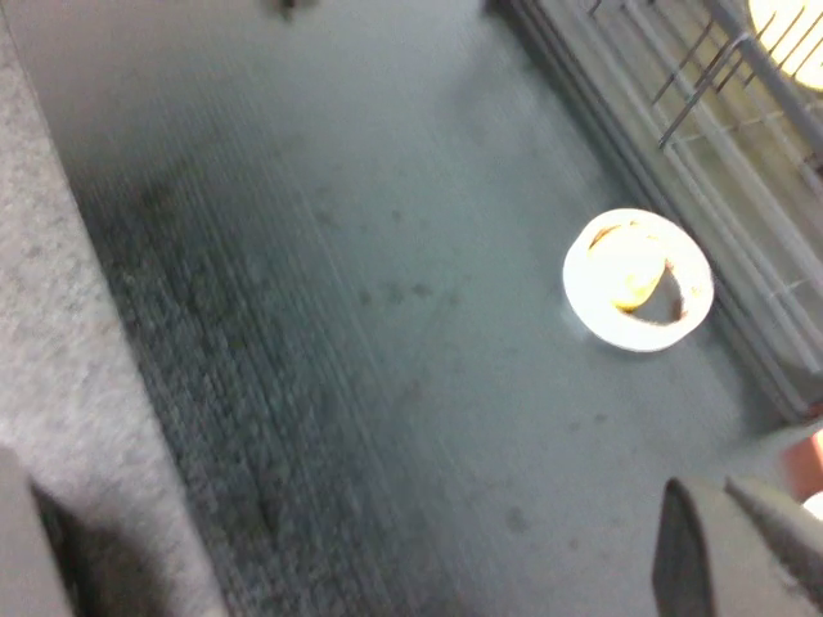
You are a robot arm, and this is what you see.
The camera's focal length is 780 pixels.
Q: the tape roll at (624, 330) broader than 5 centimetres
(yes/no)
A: yes
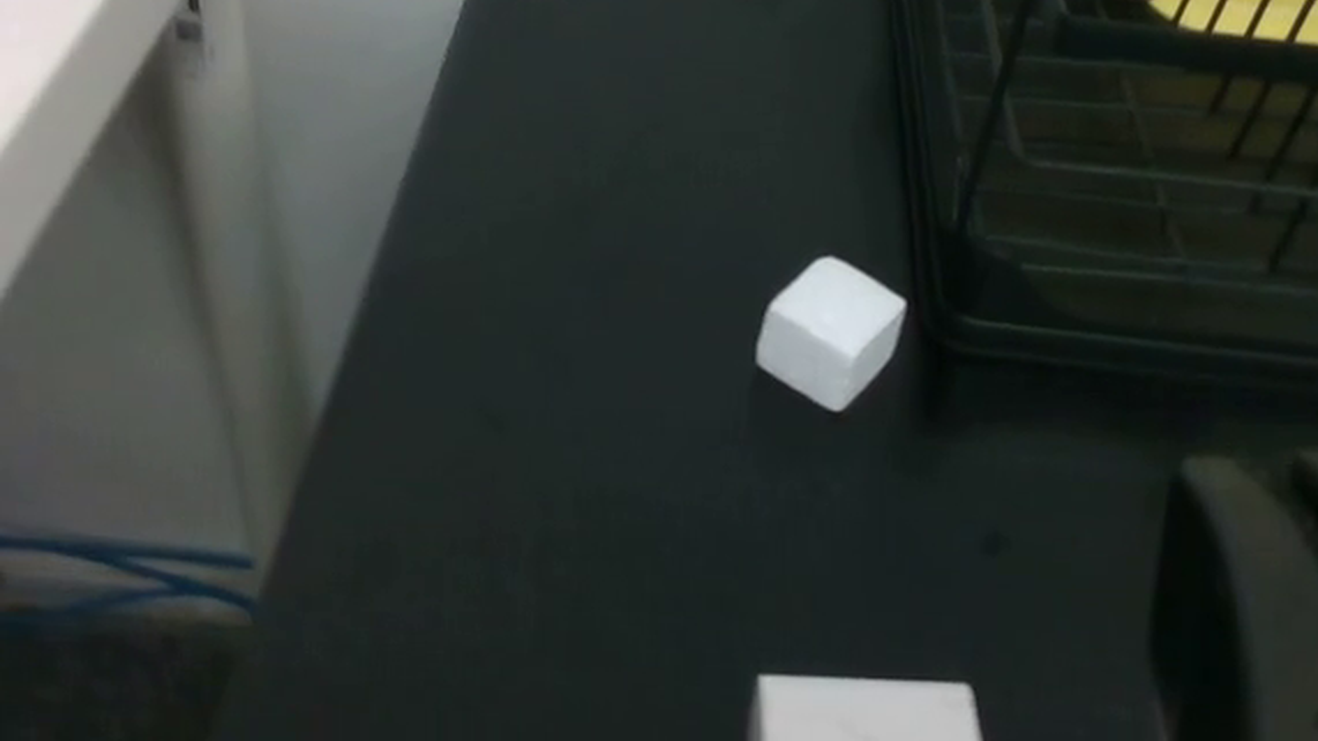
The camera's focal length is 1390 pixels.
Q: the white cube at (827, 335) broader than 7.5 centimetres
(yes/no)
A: no
